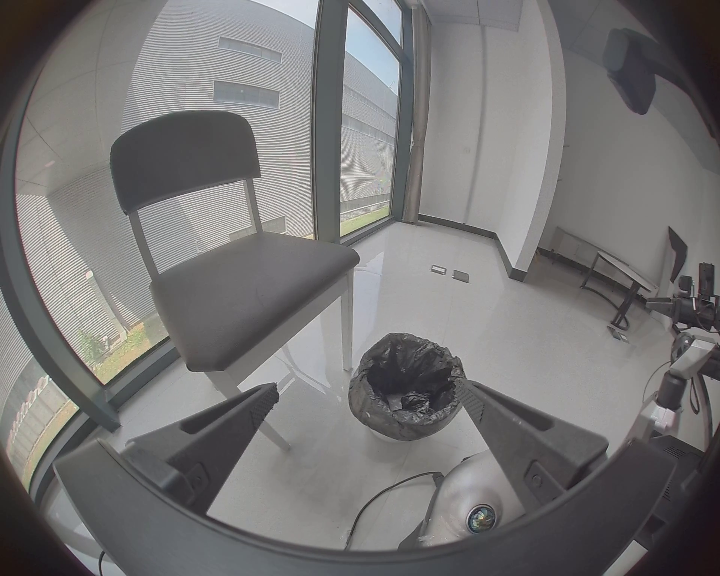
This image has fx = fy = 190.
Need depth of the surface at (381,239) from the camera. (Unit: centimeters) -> 184.0
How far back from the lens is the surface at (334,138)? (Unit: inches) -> 36.1
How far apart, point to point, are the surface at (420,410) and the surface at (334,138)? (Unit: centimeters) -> 128.2
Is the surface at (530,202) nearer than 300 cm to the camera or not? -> Yes
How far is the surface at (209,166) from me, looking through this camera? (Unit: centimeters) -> 35.3
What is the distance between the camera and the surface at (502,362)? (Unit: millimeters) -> 686
